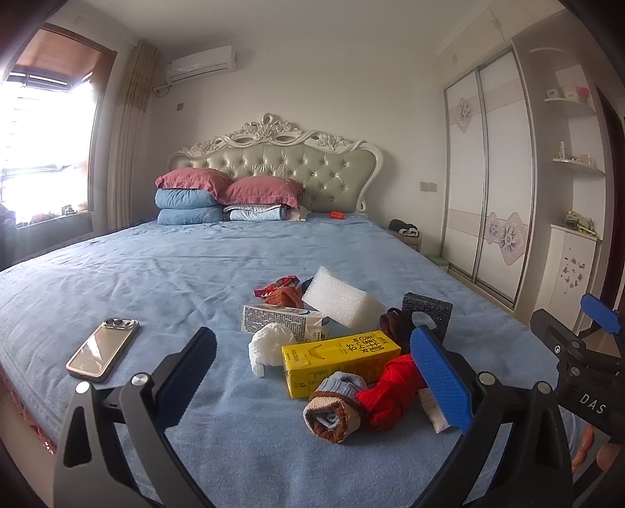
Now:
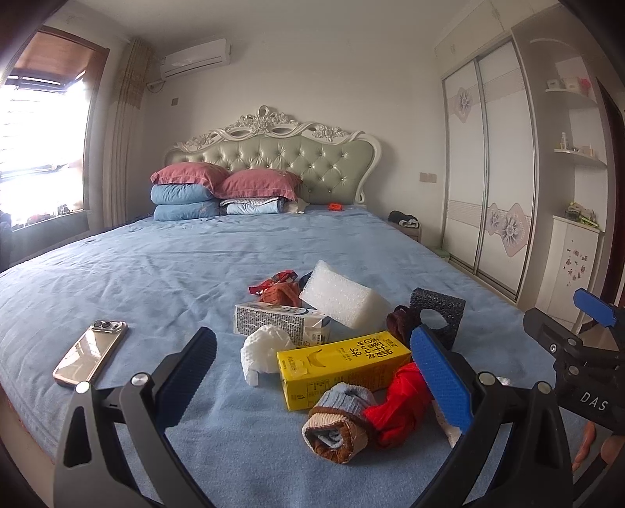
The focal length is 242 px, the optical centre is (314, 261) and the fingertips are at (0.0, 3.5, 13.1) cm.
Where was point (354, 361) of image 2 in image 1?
[349, 354]
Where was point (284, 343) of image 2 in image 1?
[288, 339]
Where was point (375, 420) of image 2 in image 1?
[366, 402]
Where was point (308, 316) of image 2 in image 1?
[309, 316]
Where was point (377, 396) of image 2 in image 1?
[370, 387]
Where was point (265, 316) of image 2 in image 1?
[270, 315]
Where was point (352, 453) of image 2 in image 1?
[346, 431]
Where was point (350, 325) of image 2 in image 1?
[347, 324]
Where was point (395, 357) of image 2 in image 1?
[385, 352]
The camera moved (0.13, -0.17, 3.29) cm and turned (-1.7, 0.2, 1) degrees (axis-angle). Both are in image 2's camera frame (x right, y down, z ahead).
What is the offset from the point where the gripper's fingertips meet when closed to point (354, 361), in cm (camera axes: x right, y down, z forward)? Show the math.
Match in image 1: (349, 354)
Lens distortion: small
Without the rotation = (349, 354) rotated by (1.7, -0.2, -1) degrees = (349, 345)
Disparity in y = 345 - 361 = -16 px
Pixels from centre = 345 - 261 = 84 px
Depth = (focal length * move down - pixels from centre * move ahead) / disparity = (242 * (-0.17) - 84 * 3.29) / (-16) = (-41.14 - 276.36) / (-16) = -317.5 / (-16) = 19.8 cm
Right of the camera ~ 3.5 cm
Down from the camera ~ 8.8 cm
From the fingertips = (right, down, depth) - fingertips = (3.5, 8.8, 19.8) - (0.0, 3.5, 13.1) = (3.5, 5.3, 6.7) cm
Between the fingers? no
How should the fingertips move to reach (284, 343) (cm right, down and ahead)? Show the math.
Match in image 1: (288, 339)
Lens distortion: too large to triangulate
Depth ~ 23.0 cm
Right of the camera ~ -3.0 cm
Down from the camera ~ 8.2 cm
From the fingertips = (right, down, depth) - fingertips = (-3.0, 8.2, 23.0) - (0.0, 3.5, 13.1) = (-3.0, 4.7, 9.9) cm
Between the fingers? no
